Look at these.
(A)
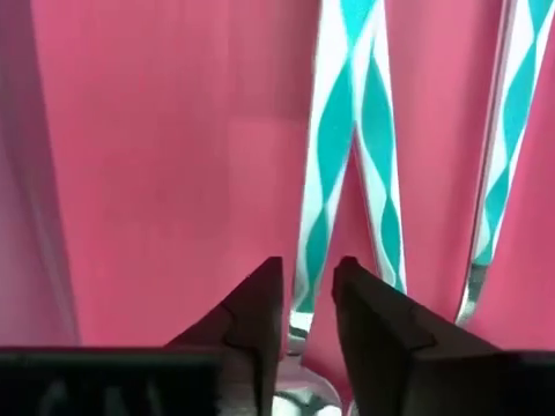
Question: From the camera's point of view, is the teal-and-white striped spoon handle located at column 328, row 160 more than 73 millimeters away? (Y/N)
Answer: Y

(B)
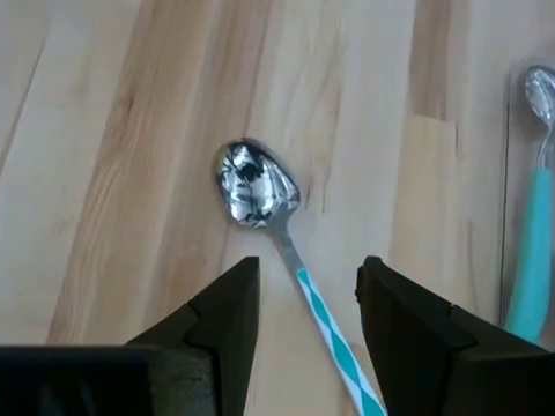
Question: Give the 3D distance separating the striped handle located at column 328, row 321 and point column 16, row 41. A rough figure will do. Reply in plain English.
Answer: 232 millimeters or so.

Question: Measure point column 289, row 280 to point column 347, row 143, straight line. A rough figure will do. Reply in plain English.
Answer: Somewhere around 91 millimeters.

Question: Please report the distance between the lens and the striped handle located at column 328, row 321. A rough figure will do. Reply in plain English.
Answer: I'd estimate 201 millimeters.

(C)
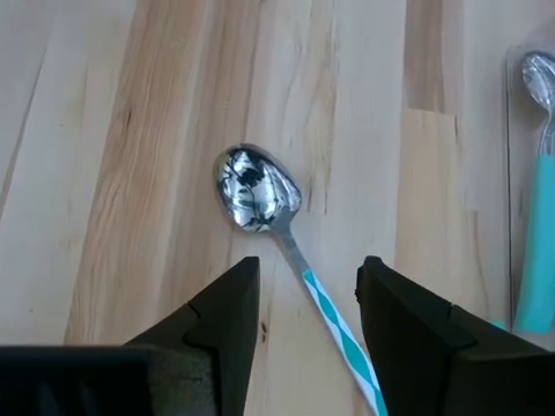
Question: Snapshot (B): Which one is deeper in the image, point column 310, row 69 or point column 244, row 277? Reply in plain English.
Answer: Point column 310, row 69, by depth.

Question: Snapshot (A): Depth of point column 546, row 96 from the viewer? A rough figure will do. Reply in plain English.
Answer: I'd estimate 103 millimeters.

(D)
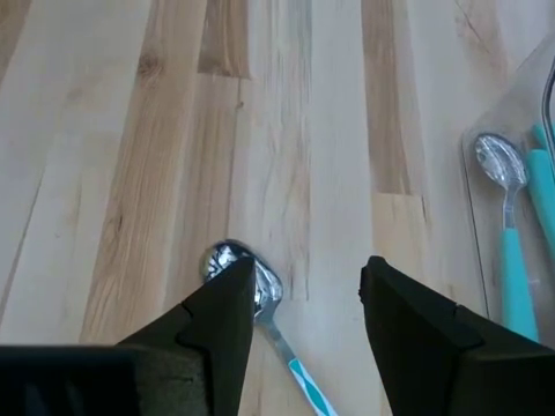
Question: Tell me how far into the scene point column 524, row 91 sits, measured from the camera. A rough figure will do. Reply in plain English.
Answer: Approximately 321 millimeters.

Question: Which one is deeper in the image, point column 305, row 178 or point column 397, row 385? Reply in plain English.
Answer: Point column 305, row 178, it's more distant.

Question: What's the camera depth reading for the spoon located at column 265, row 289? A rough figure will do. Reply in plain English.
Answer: Roughly 219 millimeters.

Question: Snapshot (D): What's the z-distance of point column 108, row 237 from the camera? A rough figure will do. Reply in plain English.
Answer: That's 230 millimeters.

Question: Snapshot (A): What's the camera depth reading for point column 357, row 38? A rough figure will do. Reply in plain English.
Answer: Looks like 87 millimeters.

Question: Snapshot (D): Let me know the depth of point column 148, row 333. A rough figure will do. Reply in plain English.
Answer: Estimated at 63 millimeters.

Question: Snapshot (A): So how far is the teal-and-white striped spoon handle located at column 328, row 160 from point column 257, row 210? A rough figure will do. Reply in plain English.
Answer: Estimated: 32 millimeters.

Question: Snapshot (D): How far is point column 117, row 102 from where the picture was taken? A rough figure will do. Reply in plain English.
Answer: Estimated at 264 millimeters.

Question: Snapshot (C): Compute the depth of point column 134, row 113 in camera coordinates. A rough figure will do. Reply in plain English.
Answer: It's roughly 216 millimeters from the lens.

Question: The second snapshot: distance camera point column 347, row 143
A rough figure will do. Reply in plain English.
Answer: Roughly 233 millimeters.

